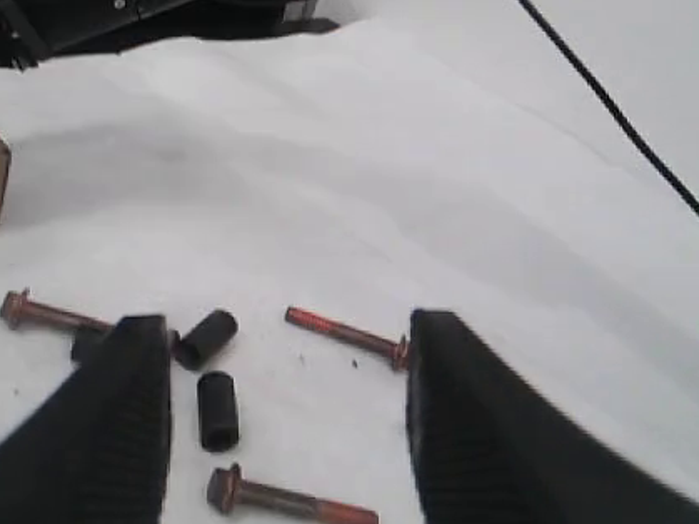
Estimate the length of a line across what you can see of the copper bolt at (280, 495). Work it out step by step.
Physical size ≈ 6.8 cm
Opposite edges: (209, 486), (363, 507)
Apparent size = √((363 - 209)² + (507 - 486)²) = 155 px
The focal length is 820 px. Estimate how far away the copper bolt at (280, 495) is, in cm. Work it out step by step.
Distance from the camera = focal length × physical size / apparent size = 820 × 6.8 / 155 = 36.0 cm
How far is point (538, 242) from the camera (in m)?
0.621
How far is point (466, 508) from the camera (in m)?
0.091
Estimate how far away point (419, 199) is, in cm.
62.9
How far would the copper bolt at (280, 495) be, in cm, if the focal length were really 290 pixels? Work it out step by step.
Distance from the camera = focal length × physical size / apparent size = 290 × 6.8 / 155 = 12.7 cm
